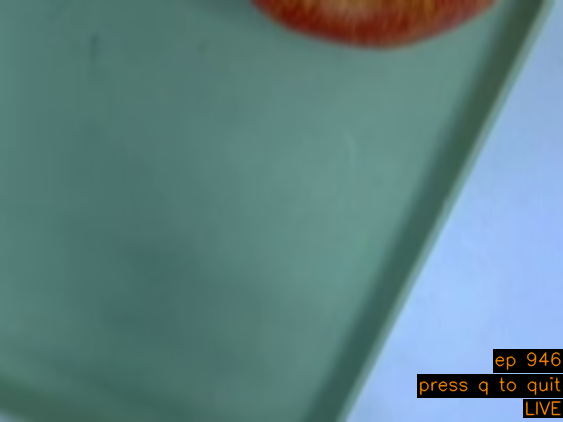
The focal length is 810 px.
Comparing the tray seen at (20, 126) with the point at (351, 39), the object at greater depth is the tray seen at (20, 126).
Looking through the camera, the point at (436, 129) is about 23cm away.
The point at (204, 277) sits 24cm from the camera.
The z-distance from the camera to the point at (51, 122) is 23cm.
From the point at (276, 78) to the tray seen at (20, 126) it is 7cm.
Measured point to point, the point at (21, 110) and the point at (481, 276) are 14cm apart.
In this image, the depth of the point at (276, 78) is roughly 23cm.
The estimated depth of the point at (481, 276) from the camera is 25cm.
